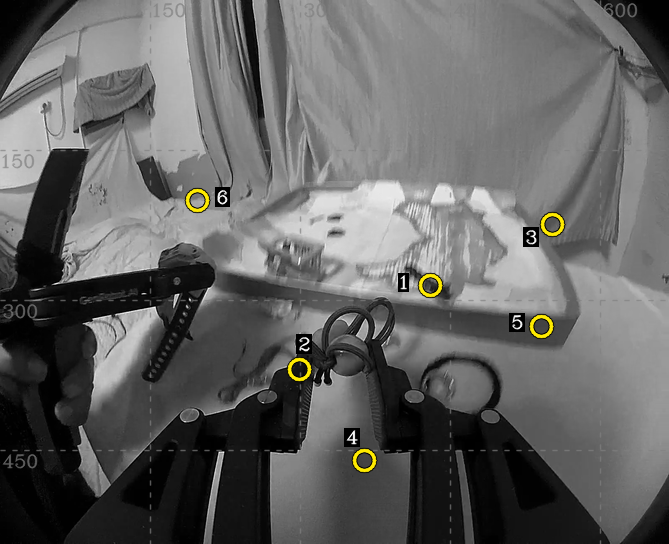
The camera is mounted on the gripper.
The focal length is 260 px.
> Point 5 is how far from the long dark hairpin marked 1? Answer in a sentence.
The long dark hairpin marked 1 and point 5 sit about 10.4 centimetres from each other.
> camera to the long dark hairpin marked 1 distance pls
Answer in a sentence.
Seen from the camera, the long dark hairpin marked 1 lies at a depth of 21.4 centimetres.
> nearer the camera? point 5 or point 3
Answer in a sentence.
Of point 5 and point 3, the shallower in depth is point 5.
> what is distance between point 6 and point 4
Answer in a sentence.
The real-world distance between point 6 and point 4 is approximately 216.0 centimetres.
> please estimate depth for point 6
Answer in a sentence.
The camera is separated from point 6 by 178.9 centimetres.
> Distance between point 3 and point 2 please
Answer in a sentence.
The direct distance between point 3 and point 2 works out to 107.7 centimetres.
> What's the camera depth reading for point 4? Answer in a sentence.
Point 4 lies at roughly 11.5 centimetres from the camera.
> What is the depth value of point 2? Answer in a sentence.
The distance from the camera to point 2 is 9.4 centimetres.
